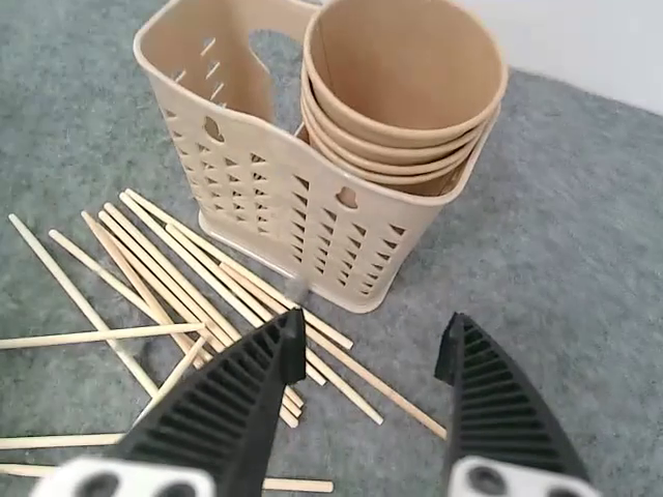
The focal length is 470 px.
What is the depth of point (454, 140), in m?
0.173
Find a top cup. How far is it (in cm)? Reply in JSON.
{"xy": [408, 72], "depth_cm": 21.5}
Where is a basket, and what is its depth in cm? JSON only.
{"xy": [325, 227], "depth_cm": 23.5}
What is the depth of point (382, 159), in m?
0.176
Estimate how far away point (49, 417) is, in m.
0.276
